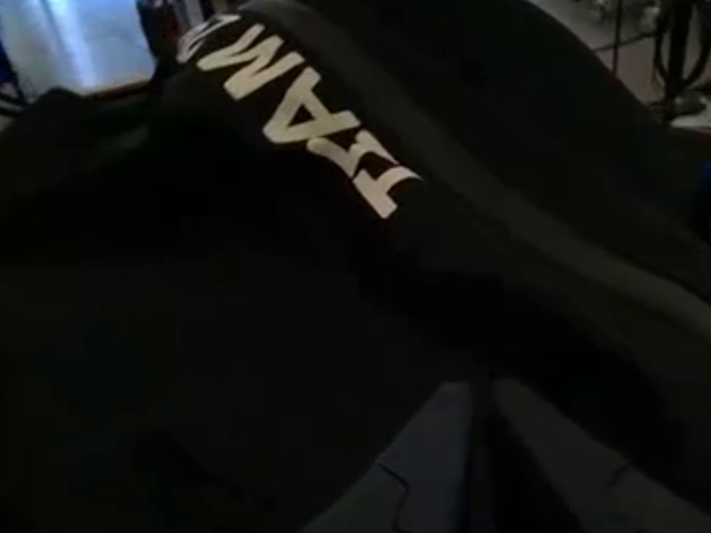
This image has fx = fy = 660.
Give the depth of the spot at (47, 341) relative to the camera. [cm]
Maybe 25.3 cm.

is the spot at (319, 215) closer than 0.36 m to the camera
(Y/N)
Y.

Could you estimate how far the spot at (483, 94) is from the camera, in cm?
Maybe 25.9 cm.

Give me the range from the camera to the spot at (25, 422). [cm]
Maybe 23.0 cm.

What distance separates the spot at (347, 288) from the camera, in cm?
It's about 23.7 cm away.

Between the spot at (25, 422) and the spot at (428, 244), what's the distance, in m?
Around 0.149 m, point to point.

